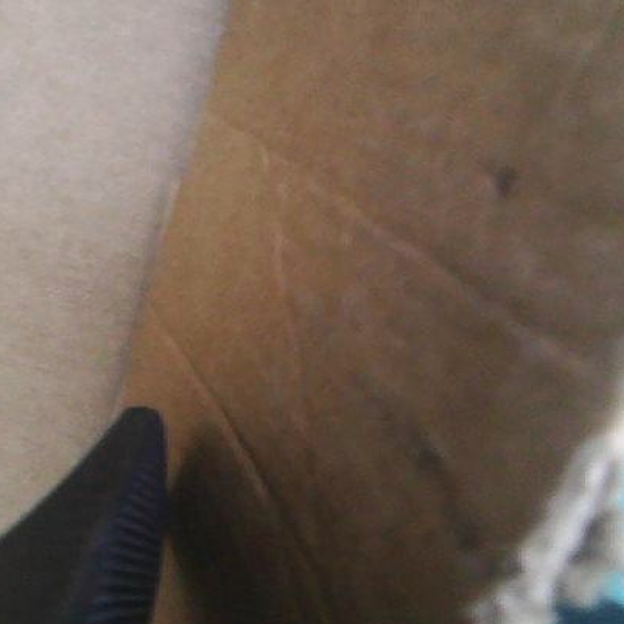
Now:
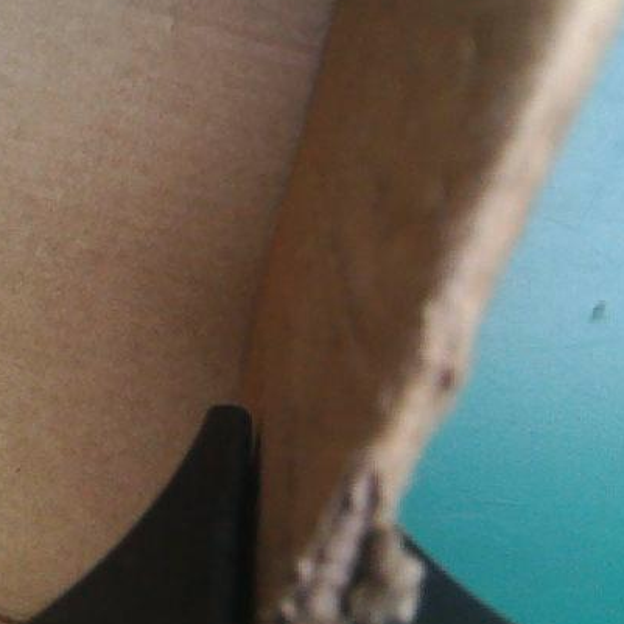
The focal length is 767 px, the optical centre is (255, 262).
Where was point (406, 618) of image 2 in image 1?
on the gripper
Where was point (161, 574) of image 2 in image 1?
on the gripper
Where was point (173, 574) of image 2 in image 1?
on the gripper
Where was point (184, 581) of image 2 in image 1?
on the gripper
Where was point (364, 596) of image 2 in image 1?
on the gripper
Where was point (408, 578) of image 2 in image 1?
on the gripper
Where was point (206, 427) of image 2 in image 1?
on the gripper
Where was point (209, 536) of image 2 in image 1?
on the gripper
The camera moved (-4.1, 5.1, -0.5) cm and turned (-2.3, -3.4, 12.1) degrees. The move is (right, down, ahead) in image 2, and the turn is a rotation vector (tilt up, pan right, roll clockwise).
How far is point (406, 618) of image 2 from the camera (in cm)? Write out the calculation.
Same point in image 1: it moves with the camera, so can't triangulate
Estimated depth ≈ 6.8 cm
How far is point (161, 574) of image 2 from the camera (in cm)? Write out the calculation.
Same point in image 1: it moves with the camera, so can't triangulate
Estimated depth ≈ 7.5 cm
